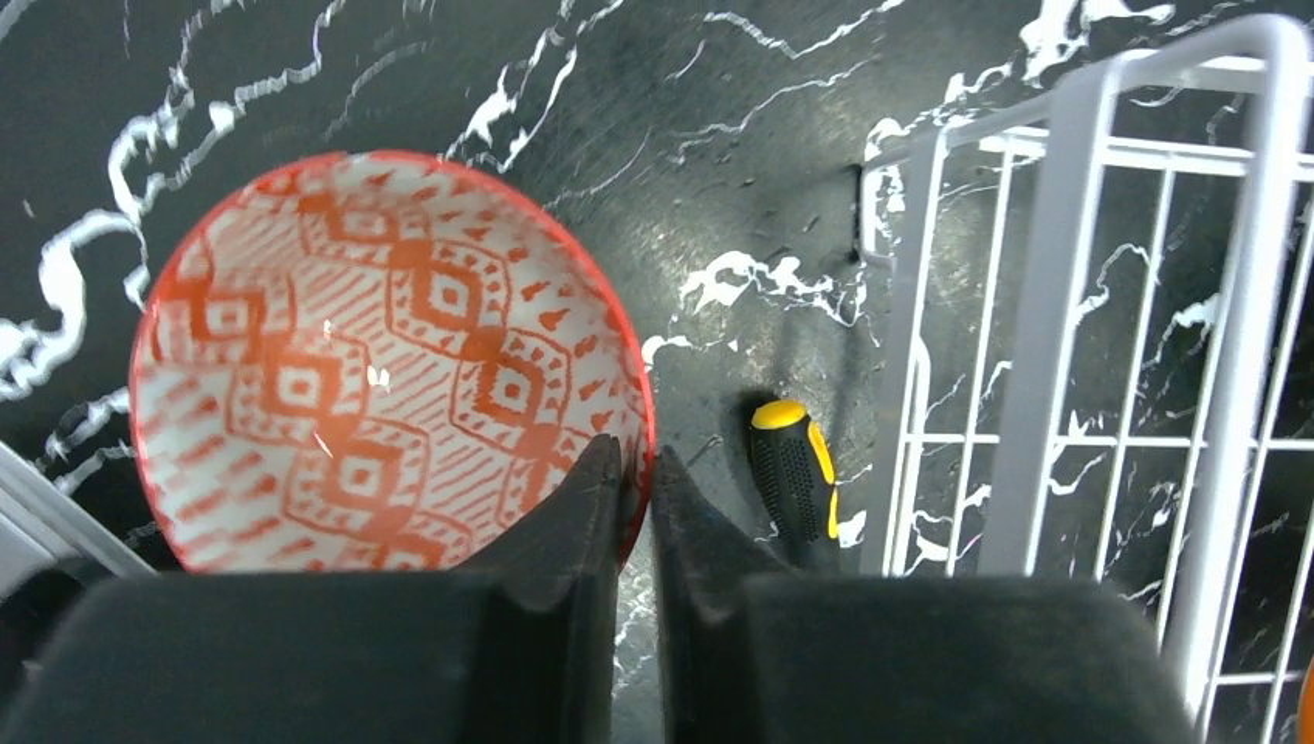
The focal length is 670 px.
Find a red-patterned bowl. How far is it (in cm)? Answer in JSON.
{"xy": [372, 365], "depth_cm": 17.3}
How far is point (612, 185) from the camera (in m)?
0.217
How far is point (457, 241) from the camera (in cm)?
16.0
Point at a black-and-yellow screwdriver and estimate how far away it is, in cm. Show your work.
Position in the image: (794, 470)
Endpoints: (762, 498), (833, 477)
Size in pixels = sqrt((833 - 762)**2 + (498 - 477)**2) = 74 px
Physical size ~ 2.4 cm
Depth = focal length * physical size / size in pixels = 670 * 2.4 / 74 = 21.7 cm
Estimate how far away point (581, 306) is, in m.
0.165
